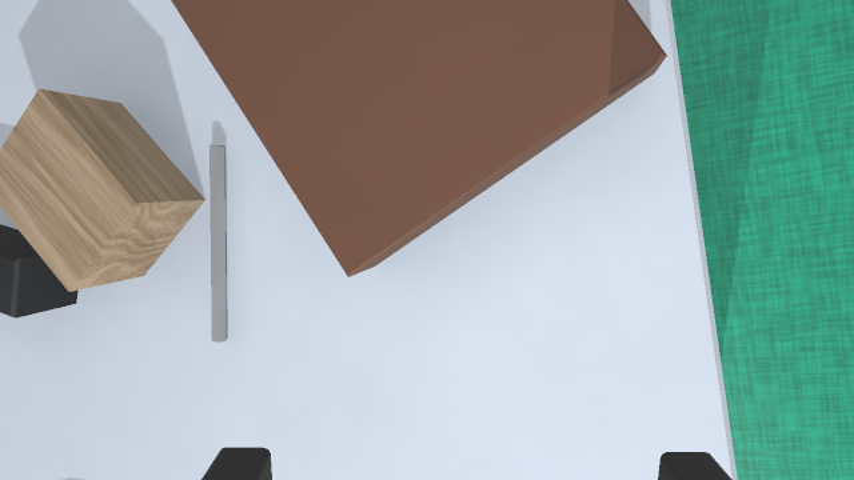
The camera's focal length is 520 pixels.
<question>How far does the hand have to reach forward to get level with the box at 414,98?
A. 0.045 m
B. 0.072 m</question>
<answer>B</answer>
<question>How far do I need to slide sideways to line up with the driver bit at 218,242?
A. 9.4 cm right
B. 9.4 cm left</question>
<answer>B</answer>
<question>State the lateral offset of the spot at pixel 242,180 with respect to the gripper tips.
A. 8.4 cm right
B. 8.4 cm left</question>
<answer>B</answer>
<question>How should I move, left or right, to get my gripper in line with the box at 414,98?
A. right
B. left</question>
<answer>B</answer>
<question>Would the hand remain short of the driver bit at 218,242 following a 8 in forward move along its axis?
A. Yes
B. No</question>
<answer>B</answer>
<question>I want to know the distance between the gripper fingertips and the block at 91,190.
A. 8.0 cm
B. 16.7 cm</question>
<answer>B</answer>
